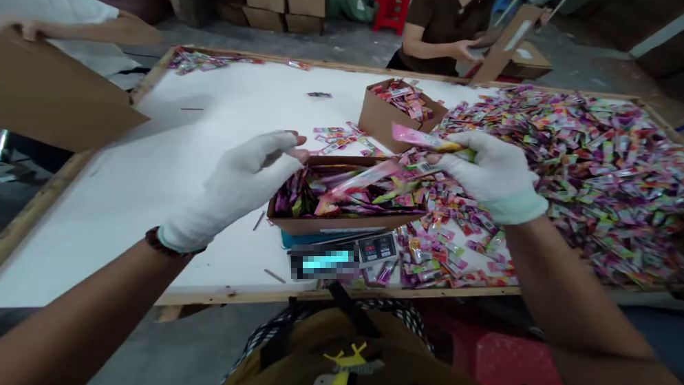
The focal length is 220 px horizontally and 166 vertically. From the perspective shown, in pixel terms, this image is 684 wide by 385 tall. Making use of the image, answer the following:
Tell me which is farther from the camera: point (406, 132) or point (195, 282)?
point (195, 282)

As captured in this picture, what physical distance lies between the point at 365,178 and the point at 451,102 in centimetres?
101.8

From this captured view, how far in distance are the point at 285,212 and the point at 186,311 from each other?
499 mm

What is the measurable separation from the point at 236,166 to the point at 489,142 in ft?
0.805

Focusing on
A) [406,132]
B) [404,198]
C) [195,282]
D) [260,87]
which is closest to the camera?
[406,132]

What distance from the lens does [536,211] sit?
0.196 metres

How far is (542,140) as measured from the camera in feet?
2.127

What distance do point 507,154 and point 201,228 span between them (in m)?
0.292

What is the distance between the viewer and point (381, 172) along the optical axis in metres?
0.274

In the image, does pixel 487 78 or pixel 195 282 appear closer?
pixel 195 282

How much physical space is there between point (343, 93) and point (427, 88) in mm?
465

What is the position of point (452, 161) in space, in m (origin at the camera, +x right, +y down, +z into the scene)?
(0.118, -0.043, 0.222)

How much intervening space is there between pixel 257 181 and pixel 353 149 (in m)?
0.620

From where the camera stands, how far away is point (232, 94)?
0.853 m

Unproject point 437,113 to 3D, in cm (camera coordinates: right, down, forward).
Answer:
(30.4, -33.6, 64.1)

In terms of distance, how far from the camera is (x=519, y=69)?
3.628 ft

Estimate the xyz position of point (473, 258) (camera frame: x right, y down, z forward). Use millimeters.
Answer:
(399, 265, 664)

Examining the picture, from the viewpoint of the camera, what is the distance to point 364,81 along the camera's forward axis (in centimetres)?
92.2

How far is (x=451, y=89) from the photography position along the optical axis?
0.997m

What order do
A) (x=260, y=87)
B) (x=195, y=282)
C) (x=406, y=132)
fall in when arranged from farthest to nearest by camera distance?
(x=260, y=87) → (x=195, y=282) → (x=406, y=132)

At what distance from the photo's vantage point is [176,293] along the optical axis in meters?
0.597

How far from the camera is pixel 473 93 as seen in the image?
985mm
